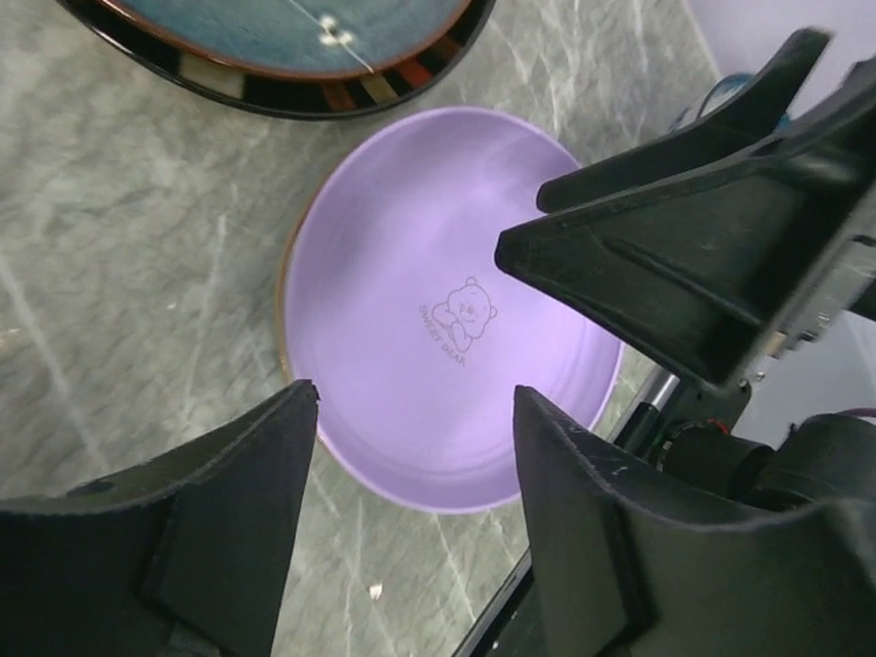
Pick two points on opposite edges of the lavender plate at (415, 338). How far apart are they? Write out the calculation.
Physical size ≈ 19.3 cm
Edge pixels: (395, 123), (488, 506)
Size in pixels = √((488 − 395)² + (506 − 123)²) = 394 px
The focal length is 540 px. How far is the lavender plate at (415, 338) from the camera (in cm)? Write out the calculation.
Distance = focal length × physical size / size in pixels = 540 × 19.3 / 394 = 26.5 cm
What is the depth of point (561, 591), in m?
0.09
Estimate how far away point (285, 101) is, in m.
0.21
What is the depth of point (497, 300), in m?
0.31
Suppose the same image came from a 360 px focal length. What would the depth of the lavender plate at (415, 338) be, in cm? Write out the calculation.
Distance = focal length × physical size / size in pixels = 360 × 19.3 / 394 = 17.6 cm
